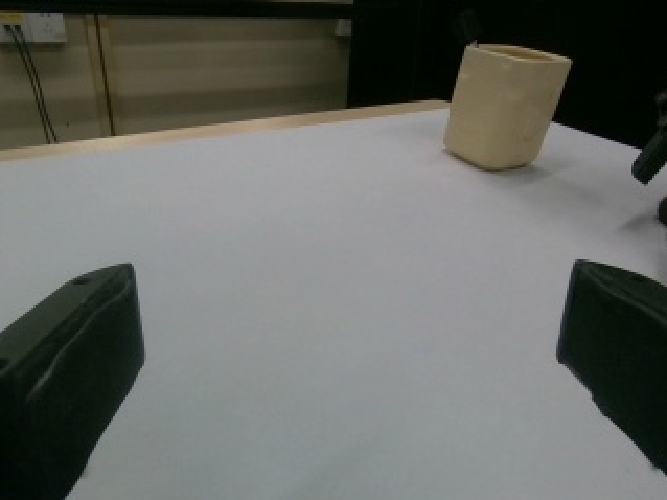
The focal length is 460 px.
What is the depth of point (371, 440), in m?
0.190
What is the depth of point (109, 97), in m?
1.420
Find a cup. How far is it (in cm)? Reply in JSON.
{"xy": [513, 78], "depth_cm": 41.2}
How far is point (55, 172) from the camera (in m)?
0.378
